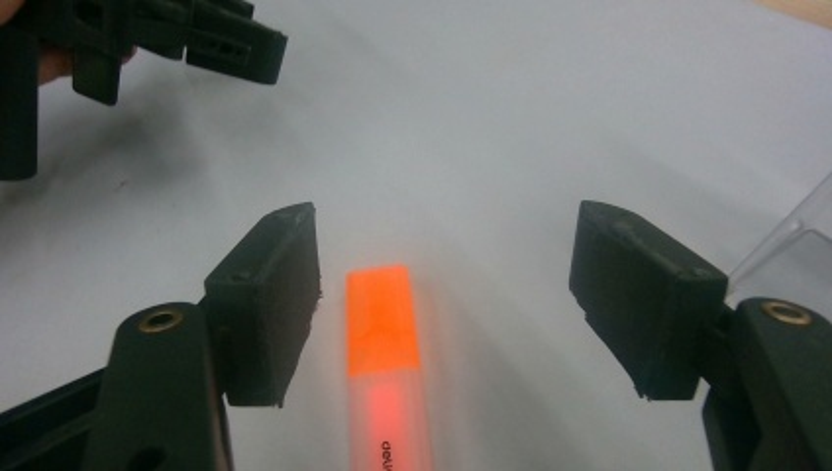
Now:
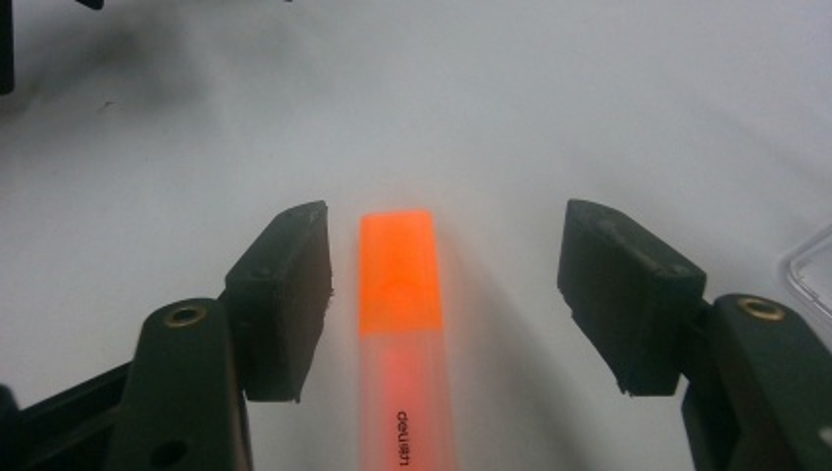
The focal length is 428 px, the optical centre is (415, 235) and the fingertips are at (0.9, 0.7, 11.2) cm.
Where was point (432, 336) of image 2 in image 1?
[412, 374]
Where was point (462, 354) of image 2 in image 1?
[440, 388]
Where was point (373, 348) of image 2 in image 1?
[360, 388]
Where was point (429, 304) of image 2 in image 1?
[408, 347]
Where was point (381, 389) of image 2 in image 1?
[367, 424]
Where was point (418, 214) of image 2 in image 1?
[397, 269]
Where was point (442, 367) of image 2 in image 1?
[422, 402]
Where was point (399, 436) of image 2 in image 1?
[383, 463]
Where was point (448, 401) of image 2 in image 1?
[427, 430]
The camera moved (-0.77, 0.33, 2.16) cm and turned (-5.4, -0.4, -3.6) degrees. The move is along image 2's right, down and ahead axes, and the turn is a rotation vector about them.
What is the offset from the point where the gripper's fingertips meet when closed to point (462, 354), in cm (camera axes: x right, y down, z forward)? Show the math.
Same point in image 1: (440, 388)
Lens distortion: small
Corrected for the turn = (440, 388) rotated by (5.4, 0.4, 3.6) degrees = (434, 345)
Shift in x = 434 - 462 = -28 px
Pixels from centre = 434 - 415 = 19 px
Depth = (focal length * move right - pixels from centre * move ahead) / shift = (428 * (-0.77) - 19 * 2.16) / (-28) = (-329.56 - 41.04) / (-28) = -370.6 / (-28) = 13.2 cm
Right of the camera = (x - centre x) * depth / focal length = (462 - 415) * 13.2 / 428 = 1.4 cm
Down from the camera = (y - centre y) * depth / focal length = (354 - 235) * 13.2 / 428 = 3.7 cm
Offset = (right, down, depth) - fingertips = (1.4, 3.7, 13.2) - (0.9, 0.7, 11.2) = (0.5, 3.0, 2.0) cm
If I closed now, would that point be between the fingertips? no
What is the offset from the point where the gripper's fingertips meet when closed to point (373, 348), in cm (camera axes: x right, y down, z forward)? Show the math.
Same point in image 1: (360, 388)
Lens distortion: small, but there's too little parallax to triangulate reliably
Estimated depth ~ 11.8 cm
Right of the camera = (x - centre x) * depth / focal length = (373 - 415) * 11.8 / 428 = -1.2 cm
Down from the camera = (y - centre y) * depth / focal length = (348 - 235) * 11.8 / 428 = 3.1 cm
Offset = (right, down, depth) - fingertips = (-1.2, 3.1, 11.8) - (0.9, 0.7, 11.2) = (-2.1, 2.4, 0.6) cm
If I closed now, would that point be between the fingertips? no
